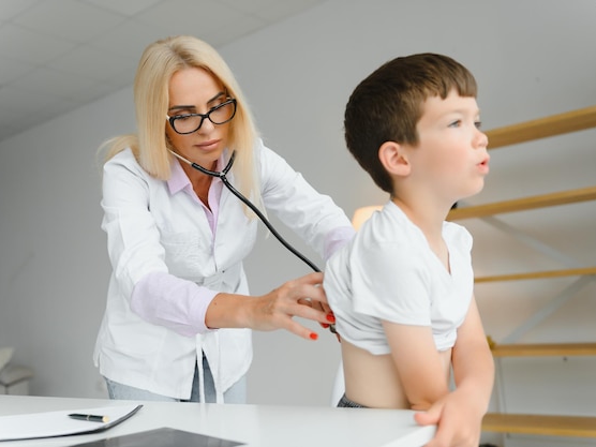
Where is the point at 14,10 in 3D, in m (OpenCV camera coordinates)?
(-1.62, -1.22, 3.71)

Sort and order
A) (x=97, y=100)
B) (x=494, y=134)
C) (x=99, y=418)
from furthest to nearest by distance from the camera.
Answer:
(x=97, y=100) > (x=494, y=134) > (x=99, y=418)

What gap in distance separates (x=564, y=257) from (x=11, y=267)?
5161 millimetres

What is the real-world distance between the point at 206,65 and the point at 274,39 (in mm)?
2756

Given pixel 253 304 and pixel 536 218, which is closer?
pixel 253 304

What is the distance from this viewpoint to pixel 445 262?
3.38 ft

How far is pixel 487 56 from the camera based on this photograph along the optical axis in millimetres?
3103

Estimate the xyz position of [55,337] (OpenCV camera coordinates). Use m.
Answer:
(-2.08, 0.98, 5.59)

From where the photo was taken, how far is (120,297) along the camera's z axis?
1.53 metres

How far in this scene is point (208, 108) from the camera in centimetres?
141

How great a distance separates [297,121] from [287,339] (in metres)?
1.29

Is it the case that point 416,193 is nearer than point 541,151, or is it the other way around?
point 416,193

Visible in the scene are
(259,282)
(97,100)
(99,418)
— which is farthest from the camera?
(97,100)

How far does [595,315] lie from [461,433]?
7.13 feet

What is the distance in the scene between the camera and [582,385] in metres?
2.72

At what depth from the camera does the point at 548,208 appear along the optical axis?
285cm

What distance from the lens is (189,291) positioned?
111cm

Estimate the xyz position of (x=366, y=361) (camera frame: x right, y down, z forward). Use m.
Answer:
(0.10, 0.21, 0.99)

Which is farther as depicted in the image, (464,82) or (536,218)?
(536,218)

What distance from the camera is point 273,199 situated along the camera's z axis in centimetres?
164

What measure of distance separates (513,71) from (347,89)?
0.96 metres

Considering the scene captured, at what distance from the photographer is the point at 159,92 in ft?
4.58

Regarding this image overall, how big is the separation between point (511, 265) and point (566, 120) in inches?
29.1
